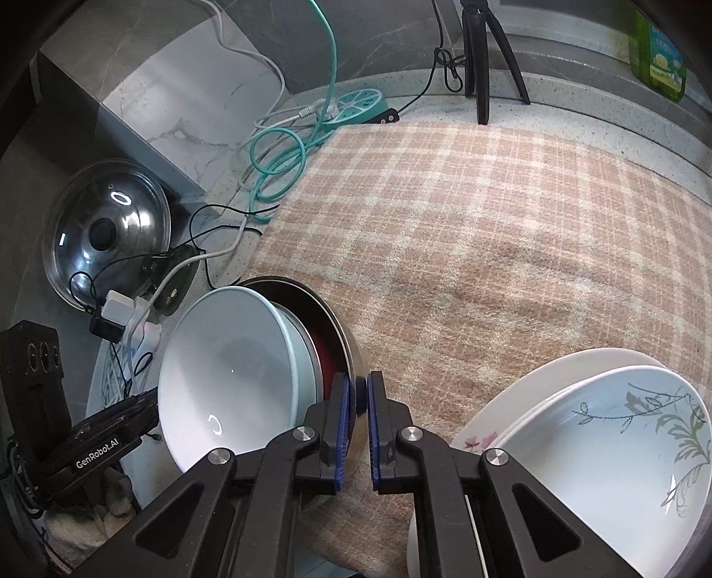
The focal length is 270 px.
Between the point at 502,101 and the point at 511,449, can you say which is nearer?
the point at 511,449

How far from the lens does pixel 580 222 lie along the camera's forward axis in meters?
0.153

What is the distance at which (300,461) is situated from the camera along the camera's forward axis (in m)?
0.071

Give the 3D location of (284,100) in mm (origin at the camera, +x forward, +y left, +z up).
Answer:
(440, 154, 440)

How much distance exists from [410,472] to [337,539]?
0.148m

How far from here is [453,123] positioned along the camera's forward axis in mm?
242

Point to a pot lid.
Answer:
(107,231)

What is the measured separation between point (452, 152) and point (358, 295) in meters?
0.173

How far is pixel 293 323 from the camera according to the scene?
135 mm

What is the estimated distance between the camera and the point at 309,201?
27.8 centimetres

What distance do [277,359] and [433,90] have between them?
452mm

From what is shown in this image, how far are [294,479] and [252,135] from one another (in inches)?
21.76

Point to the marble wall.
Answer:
(187, 89)

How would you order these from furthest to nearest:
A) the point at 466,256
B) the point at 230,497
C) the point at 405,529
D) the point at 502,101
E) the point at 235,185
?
the point at 235,185, the point at 502,101, the point at 466,256, the point at 405,529, the point at 230,497

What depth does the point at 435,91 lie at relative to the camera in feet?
1.063

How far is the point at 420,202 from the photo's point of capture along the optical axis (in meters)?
0.218

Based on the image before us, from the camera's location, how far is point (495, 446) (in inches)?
3.64

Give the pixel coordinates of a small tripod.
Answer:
(482,58)

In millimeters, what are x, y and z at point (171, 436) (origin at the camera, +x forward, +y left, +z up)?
(124, 111, -77)

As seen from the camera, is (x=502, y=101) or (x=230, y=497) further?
(x=502, y=101)
